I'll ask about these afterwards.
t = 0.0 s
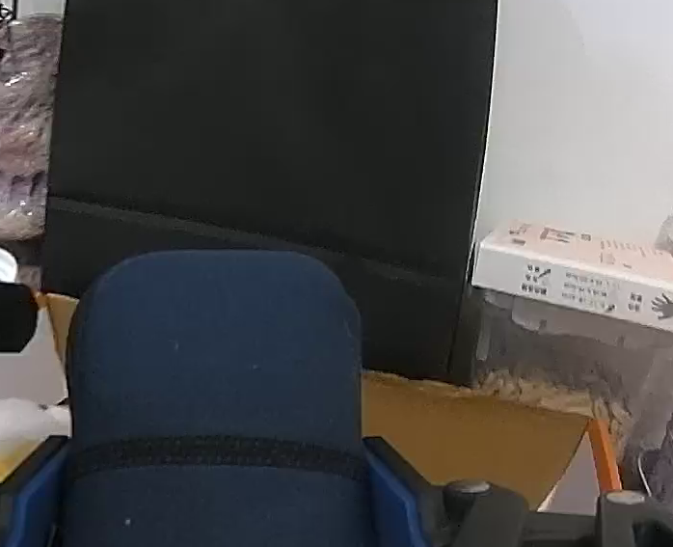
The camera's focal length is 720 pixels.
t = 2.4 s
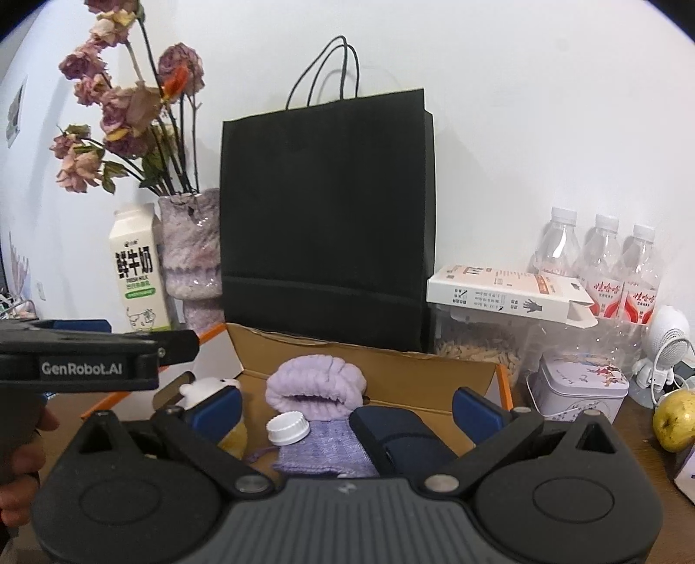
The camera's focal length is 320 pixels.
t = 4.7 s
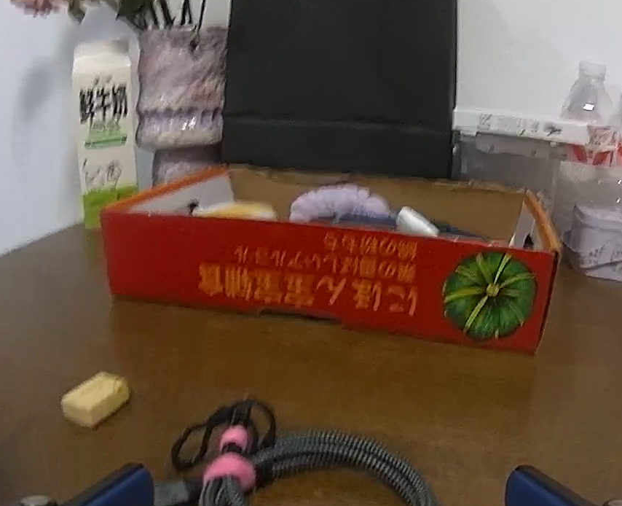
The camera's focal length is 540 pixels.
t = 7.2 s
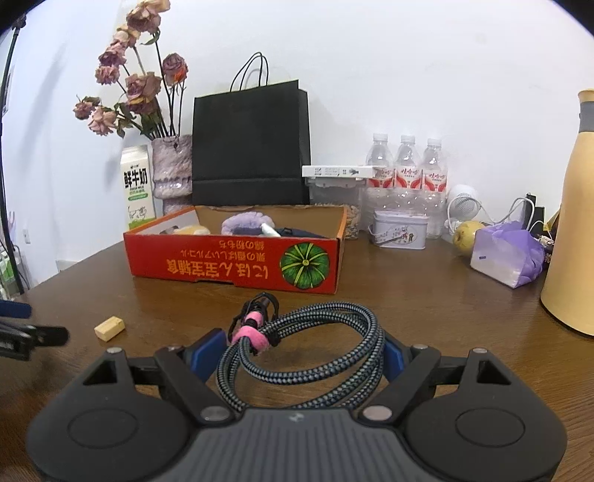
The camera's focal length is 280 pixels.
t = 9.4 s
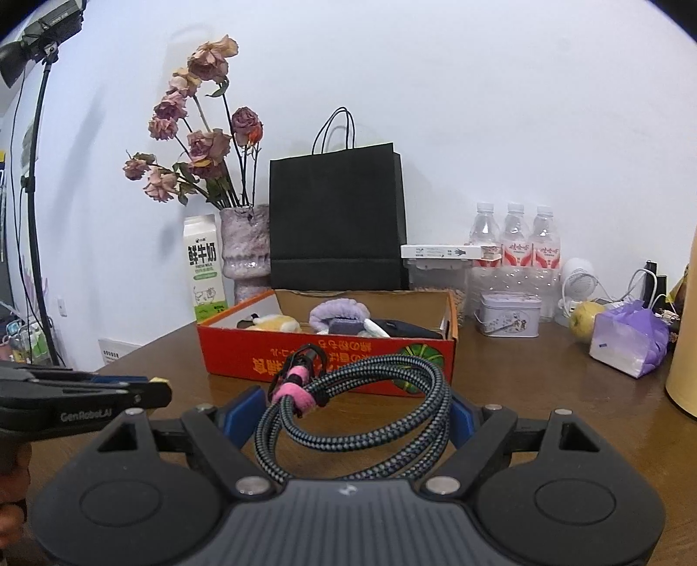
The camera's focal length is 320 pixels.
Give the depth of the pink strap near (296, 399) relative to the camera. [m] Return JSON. {"result_m": 0.139}
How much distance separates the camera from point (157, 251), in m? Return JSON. {"result_m": 0.845}
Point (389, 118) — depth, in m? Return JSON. {"result_m": 0.578}
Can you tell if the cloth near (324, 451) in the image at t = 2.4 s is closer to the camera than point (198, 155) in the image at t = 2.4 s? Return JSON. {"result": true}
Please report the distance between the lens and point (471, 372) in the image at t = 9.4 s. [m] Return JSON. {"result_m": 0.390}
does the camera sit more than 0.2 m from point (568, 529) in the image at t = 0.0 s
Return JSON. {"result": false}
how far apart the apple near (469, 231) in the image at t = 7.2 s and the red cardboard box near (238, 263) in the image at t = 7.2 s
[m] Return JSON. {"result_m": 0.393}
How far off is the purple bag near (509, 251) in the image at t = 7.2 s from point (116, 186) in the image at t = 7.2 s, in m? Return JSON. {"result_m": 1.045}
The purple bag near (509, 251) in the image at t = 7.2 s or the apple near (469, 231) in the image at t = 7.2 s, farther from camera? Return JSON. {"result": "apple"}
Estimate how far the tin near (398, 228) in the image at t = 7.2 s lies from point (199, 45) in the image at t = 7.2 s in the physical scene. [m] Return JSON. {"result_m": 0.704}
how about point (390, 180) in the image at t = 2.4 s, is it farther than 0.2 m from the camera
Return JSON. {"result": true}
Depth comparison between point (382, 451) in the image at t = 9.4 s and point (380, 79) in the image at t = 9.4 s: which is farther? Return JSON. {"result": "point (380, 79) in the image at t = 9.4 s"}
